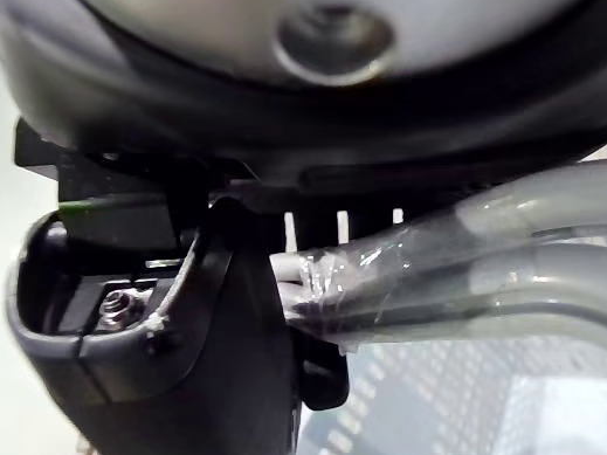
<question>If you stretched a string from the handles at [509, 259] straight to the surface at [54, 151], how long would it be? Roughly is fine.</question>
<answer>Approximately 3 inches.</answer>
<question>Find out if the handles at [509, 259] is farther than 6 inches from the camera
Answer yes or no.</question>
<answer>No.</answer>
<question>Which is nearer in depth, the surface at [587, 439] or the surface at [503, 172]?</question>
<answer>Looks like the surface at [503, 172].</answer>
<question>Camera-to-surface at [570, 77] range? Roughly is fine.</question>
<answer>About 2 inches.</answer>
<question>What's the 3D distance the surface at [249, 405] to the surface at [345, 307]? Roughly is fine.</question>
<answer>I get 1 inch.</answer>
